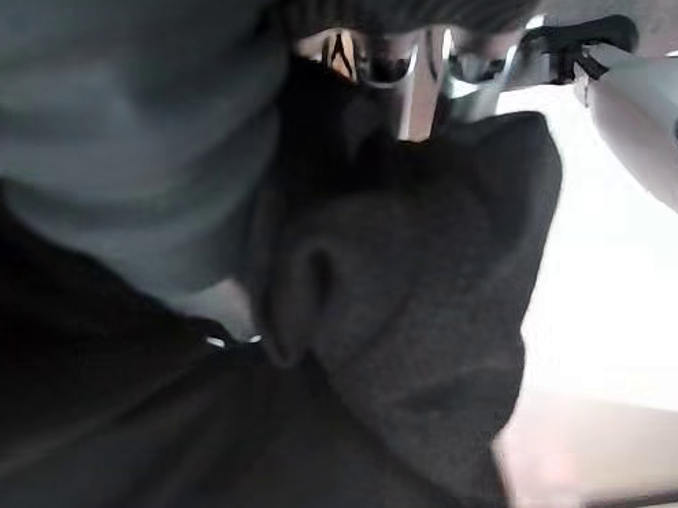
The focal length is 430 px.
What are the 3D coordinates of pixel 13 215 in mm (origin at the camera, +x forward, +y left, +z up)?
(82, 63, 7)

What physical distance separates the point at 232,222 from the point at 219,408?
1.83 inches

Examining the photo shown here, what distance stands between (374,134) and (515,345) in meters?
0.06

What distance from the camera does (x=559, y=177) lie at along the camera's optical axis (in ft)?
0.32

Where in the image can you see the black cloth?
[423,311]

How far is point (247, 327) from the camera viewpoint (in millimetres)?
101

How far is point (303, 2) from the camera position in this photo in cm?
6.9

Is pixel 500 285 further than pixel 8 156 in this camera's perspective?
Yes

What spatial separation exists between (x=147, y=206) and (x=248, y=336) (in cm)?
4.3

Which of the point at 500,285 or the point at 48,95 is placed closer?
the point at 48,95

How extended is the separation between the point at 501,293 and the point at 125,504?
0.292 feet

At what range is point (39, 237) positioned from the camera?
0.274 feet

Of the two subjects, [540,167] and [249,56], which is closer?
[249,56]

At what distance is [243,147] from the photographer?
7.4 cm

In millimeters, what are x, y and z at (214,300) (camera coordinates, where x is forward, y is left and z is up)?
(94, 28, -10)

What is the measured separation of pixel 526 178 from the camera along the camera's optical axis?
3.60 inches

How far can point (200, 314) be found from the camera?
0.10 meters

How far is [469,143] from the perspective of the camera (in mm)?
95
